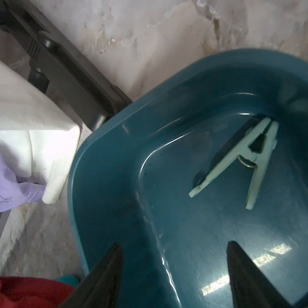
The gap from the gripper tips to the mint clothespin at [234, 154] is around 7 centimeters.
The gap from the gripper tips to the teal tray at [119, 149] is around 8 centimeters.
